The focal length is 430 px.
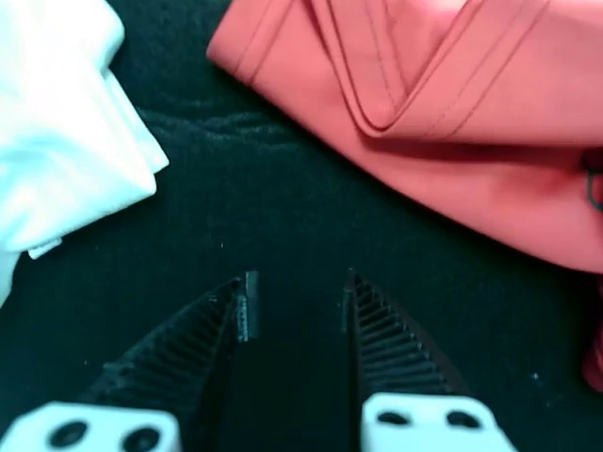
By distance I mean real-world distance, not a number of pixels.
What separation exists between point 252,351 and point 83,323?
0.247 ft

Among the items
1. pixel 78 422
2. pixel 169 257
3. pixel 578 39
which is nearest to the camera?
pixel 78 422

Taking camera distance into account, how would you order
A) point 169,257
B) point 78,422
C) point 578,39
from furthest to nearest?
point 169,257
point 578,39
point 78,422

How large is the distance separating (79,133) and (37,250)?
5.4 centimetres

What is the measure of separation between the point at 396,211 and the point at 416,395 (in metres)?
0.102

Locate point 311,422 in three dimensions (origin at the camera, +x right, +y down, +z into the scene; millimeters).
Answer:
(10, 97, 205)

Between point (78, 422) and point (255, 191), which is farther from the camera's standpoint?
point (255, 191)

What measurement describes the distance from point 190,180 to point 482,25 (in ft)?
0.376

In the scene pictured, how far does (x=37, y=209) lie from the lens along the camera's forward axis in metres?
0.154

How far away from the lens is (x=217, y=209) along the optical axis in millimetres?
174

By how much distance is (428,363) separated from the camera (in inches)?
3.62

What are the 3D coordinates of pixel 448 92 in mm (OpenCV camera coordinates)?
(50, -40, 137)

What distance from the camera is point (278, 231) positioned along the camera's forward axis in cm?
17.7

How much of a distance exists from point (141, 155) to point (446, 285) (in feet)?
0.442

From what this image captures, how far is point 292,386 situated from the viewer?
19.9 centimetres

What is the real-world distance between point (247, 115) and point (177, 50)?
0.034 meters

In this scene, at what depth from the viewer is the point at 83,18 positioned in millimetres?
146

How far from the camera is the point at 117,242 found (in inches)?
6.99

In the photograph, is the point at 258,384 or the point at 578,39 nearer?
the point at 578,39

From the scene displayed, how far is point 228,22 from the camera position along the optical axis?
149 millimetres

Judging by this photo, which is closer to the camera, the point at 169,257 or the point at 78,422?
the point at 78,422

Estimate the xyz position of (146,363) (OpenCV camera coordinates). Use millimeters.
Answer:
(-30, 30, 91)

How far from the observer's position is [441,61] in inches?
5.32
